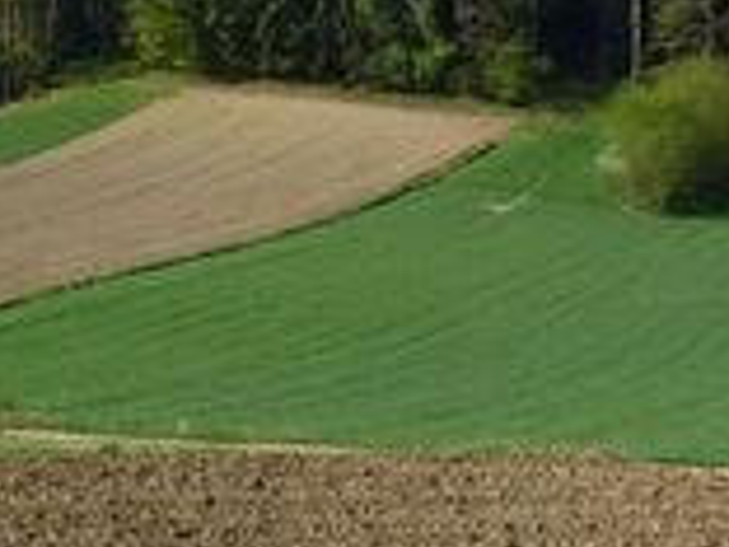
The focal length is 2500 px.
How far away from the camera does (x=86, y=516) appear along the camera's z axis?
92.3 ft

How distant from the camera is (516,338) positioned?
6300 centimetres

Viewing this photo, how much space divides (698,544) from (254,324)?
116 feet

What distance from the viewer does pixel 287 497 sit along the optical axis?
29981 mm

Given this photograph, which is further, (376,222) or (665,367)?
(376,222)

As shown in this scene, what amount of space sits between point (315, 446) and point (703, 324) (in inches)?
1159

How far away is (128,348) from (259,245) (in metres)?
17.3

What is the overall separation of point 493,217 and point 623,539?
53926mm

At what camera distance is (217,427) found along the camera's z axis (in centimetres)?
4418

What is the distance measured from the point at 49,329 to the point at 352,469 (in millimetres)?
30412

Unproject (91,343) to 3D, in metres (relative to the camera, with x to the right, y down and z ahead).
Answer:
(-6.48, 1.71, 60.10)

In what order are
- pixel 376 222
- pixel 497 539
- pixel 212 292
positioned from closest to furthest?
pixel 497 539, pixel 212 292, pixel 376 222

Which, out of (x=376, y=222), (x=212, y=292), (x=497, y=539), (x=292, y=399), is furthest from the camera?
(x=376, y=222)

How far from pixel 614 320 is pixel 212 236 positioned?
52.6ft

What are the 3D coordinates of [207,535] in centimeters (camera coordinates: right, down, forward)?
(-170, 284, 2756)

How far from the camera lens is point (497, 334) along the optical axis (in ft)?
208

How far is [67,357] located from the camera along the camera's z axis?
57881mm

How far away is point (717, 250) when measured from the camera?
258ft

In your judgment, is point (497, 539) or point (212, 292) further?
point (212, 292)

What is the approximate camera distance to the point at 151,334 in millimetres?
61590

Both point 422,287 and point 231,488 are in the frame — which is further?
point 422,287

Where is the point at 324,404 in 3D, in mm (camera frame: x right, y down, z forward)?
(-844, 2670, 52170)

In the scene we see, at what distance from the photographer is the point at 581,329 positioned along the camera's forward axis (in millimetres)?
64691
